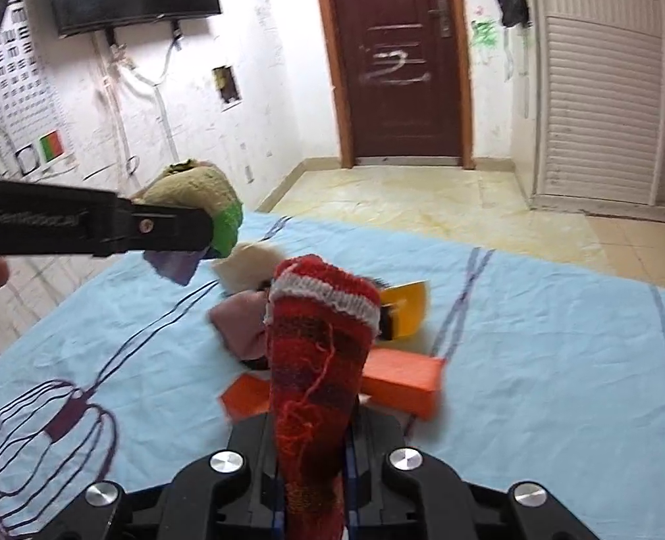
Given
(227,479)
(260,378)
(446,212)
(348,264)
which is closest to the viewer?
(227,479)

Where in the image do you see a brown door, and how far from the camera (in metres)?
[392,53], 2.282 metres

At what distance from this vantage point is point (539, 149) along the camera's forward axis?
1801 millimetres

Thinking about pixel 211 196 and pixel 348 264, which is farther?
pixel 348 264

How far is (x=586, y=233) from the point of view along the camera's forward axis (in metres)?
1.72

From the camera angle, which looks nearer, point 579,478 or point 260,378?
point 579,478

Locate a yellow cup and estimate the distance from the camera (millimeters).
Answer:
[408,316], 253 millimeters

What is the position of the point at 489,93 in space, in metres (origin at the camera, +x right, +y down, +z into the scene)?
(0.983, -1.103, 2.218)

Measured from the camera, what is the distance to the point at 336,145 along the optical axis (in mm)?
2705

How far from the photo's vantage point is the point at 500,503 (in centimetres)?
6.9

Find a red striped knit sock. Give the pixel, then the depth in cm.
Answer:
(313, 362), 8.7 cm

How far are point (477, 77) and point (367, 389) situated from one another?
2.50m

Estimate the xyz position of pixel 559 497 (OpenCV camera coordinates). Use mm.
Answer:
(115, 111, 155)

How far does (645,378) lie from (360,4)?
8.527 feet

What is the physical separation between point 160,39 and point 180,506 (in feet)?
5.37

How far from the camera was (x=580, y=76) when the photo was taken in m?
1.52

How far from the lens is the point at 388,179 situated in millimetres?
2503

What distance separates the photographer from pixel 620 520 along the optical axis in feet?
0.44

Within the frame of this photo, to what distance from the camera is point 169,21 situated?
129.1 cm

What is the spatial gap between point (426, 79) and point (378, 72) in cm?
31.0
